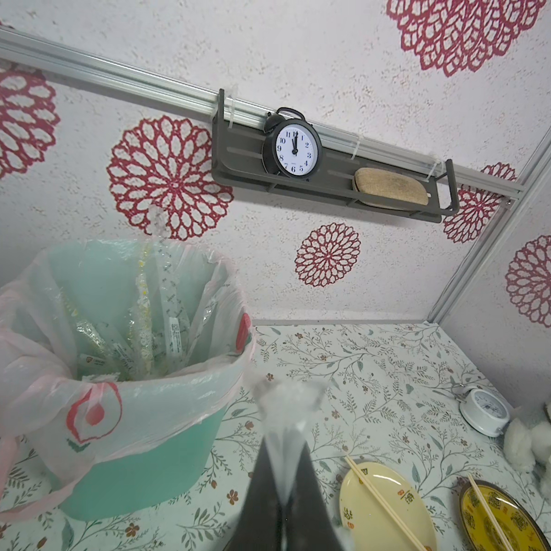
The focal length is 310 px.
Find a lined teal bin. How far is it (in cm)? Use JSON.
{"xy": [138, 480], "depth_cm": 34.2}
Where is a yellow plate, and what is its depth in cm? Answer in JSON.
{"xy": [365, 525], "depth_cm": 44.5}
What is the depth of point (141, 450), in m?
0.251
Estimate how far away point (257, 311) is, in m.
0.763
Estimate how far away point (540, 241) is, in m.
0.790
